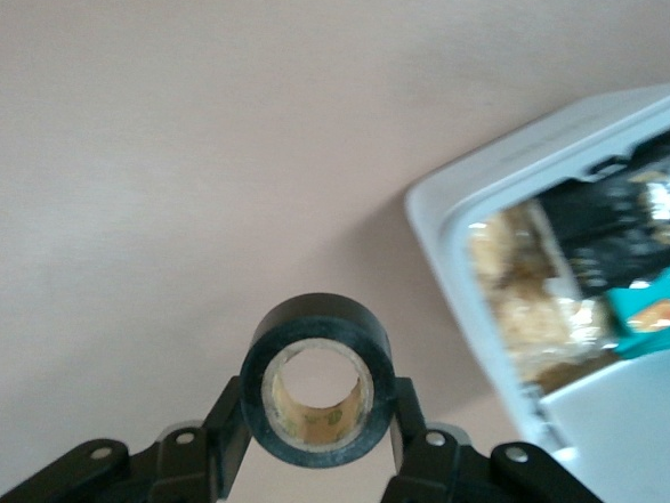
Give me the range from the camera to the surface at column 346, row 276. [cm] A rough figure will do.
31
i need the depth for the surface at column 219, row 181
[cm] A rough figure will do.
29
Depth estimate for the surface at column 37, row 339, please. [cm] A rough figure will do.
32
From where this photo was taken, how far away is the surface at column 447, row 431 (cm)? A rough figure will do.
12
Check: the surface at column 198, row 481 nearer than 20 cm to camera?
Yes
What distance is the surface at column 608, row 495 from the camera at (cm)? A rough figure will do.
20
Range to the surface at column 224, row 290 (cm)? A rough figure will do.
31
